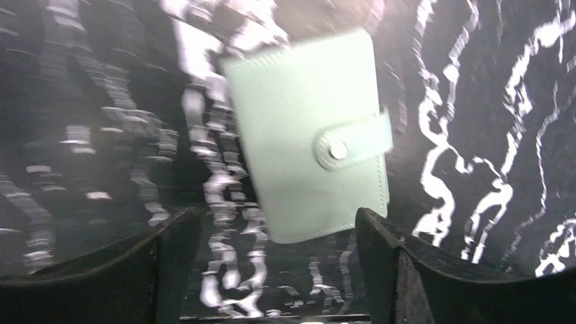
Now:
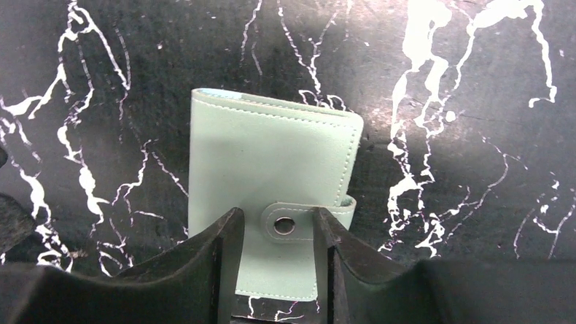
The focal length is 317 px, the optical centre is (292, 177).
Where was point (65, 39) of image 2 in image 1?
out of view
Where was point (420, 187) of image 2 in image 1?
[233, 181]
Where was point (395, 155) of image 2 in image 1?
[205, 155]
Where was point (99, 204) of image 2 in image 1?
out of view
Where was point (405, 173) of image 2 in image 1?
[218, 170]
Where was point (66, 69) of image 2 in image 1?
out of view
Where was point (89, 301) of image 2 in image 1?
on the gripper
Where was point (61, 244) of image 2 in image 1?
out of view
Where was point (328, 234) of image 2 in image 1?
on the gripper
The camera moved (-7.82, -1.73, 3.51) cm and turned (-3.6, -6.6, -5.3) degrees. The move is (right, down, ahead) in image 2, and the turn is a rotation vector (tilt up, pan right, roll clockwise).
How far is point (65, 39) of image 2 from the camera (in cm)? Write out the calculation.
Same point in image 1: out of view, so can't triangulate
Depth ≈ 14.3 cm
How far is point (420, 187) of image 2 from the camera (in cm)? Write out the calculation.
Same point in image 1: (233, 181)
Lens distortion: small
With the camera's turn undone = (233, 181) rotated by (3.6, 6.6, 5.3) degrees = (271, 157)
Parallax in x = 271 - 420 = -149 px
Pixels from centre = 271 - 292 = -21 px
Depth = (focal length · move right - pixels from centre · move ahead) / parallax = (317 · (-7.82) - (-21) · 3.51) / (-149) = (-2478.94 - (-73.71)) / (-149) = -2405.23 / (-149) = 16.1 cm
